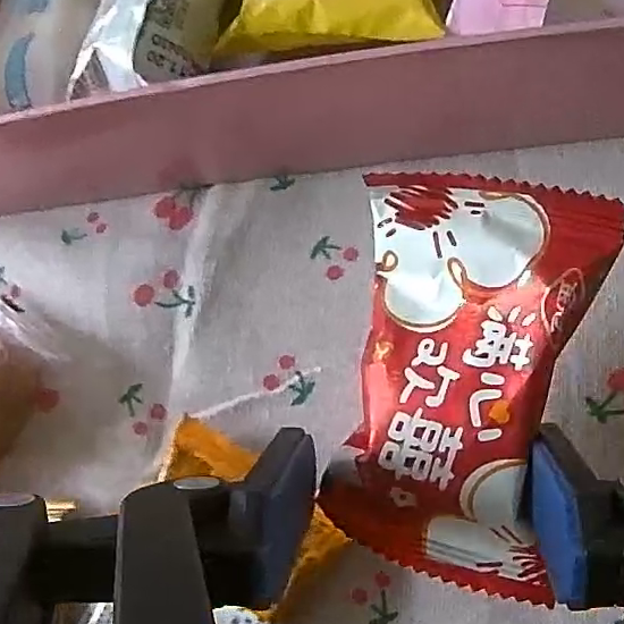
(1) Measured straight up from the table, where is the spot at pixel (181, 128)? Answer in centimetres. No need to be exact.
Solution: ~3 centimetres
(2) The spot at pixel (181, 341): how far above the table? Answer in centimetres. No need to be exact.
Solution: ~0 centimetres
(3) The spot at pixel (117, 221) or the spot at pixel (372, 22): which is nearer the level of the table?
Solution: the spot at pixel (117, 221)
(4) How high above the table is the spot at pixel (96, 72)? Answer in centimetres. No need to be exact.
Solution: ~3 centimetres
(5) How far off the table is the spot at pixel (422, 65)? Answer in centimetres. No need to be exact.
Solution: ~4 centimetres
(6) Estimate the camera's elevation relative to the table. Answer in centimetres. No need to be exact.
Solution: ~18 centimetres
